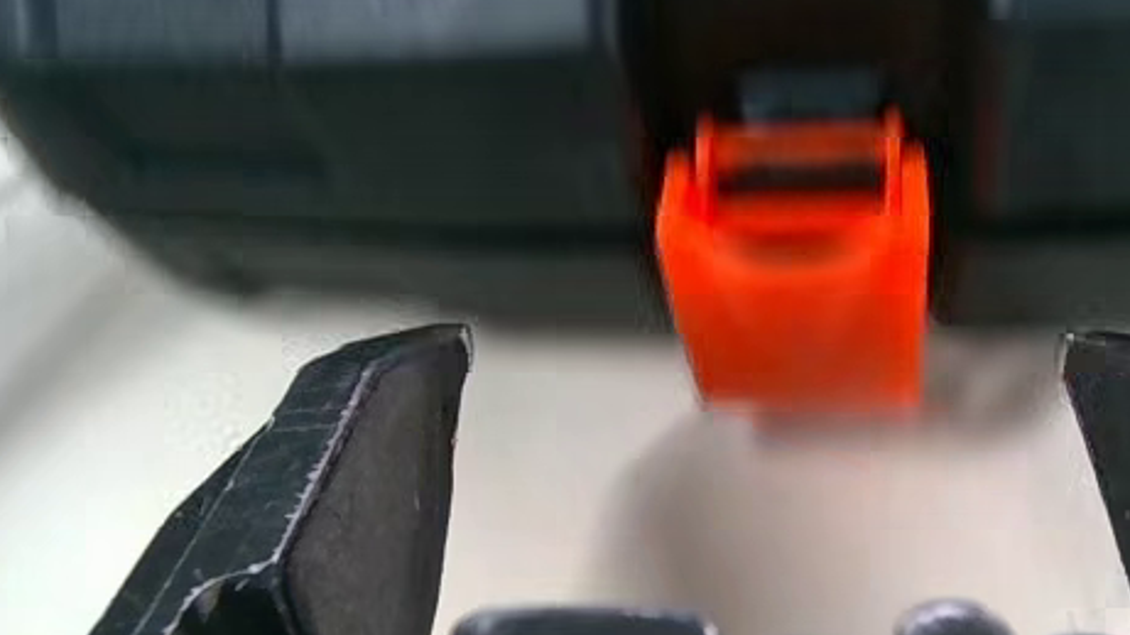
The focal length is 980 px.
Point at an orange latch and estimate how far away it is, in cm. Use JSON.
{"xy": [792, 263], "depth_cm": 9.5}
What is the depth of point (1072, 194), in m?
0.103
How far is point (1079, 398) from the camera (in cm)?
9.7
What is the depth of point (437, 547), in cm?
8.9
